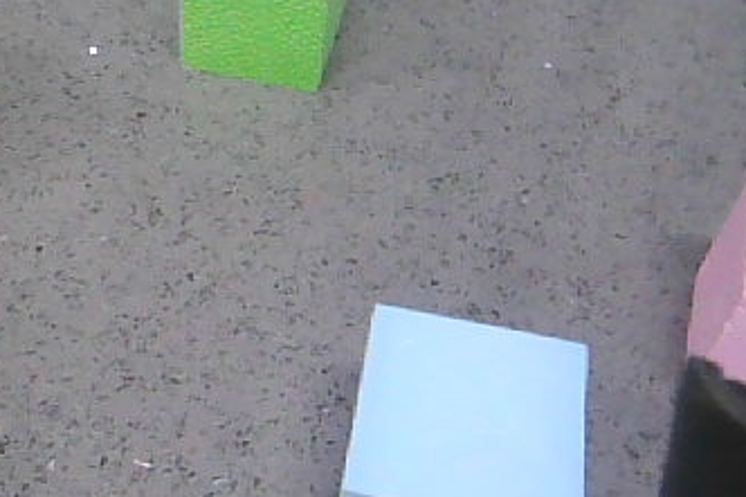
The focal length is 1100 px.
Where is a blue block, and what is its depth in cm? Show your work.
Pixel: (464, 480)
Opposite edges: (349, 447), (583, 492)
Apparent size = √((583 − 349)² + (492 − 447)²) = 238 px
Physical size ≈ 6.0 cm
Distance = focal length × physical size ÷ apparent size = 1100 × 6.0 ÷ 238 = 27.7 cm
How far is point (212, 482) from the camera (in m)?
0.341
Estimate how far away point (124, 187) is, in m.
0.422
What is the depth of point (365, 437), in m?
0.287
